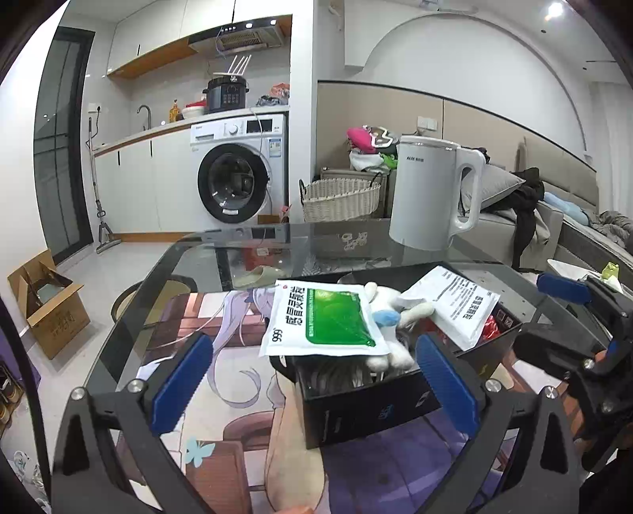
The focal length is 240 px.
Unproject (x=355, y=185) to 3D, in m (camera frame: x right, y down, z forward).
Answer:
(0.256, -0.491, 1.470)

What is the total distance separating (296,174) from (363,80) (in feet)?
3.462

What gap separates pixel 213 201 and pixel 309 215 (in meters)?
0.619

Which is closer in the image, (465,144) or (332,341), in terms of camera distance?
(332,341)

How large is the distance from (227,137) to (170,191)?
623 mm

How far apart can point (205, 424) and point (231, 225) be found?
139.7 centimetres

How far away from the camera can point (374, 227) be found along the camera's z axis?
1.937ft

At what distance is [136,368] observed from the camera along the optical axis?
0.179 metres

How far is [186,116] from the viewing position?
4.108 feet

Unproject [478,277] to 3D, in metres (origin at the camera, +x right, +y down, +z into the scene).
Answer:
(0.292, 0.027, 0.363)

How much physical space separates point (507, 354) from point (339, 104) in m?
1.927

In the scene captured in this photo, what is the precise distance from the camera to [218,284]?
33.8cm

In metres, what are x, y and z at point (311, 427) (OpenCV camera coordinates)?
(-0.002, 0.095, 0.118)

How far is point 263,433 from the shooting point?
143 mm

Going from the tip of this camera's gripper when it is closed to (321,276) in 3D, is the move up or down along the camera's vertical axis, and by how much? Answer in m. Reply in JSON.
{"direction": "up", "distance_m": 0.023}

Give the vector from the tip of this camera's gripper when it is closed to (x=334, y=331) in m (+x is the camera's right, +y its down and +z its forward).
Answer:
(0.011, 0.005, 0.006)

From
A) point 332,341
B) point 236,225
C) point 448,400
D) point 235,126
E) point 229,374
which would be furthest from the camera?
point 236,225

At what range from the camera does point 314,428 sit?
118 millimetres

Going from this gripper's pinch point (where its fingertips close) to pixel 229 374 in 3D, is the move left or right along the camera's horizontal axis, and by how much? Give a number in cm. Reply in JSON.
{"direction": "left", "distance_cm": 7.7}

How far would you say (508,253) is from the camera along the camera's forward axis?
1204 millimetres

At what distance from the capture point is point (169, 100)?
155.7cm

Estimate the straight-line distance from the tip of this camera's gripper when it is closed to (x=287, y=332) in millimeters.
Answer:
16

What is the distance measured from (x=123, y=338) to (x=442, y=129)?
87.32 inches

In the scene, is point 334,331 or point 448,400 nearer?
point 448,400

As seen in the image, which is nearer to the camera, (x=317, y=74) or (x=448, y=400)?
(x=448, y=400)

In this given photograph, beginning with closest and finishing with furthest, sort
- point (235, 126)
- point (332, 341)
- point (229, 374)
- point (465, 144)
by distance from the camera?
point (332, 341)
point (229, 374)
point (235, 126)
point (465, 144)

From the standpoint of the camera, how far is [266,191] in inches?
52.72
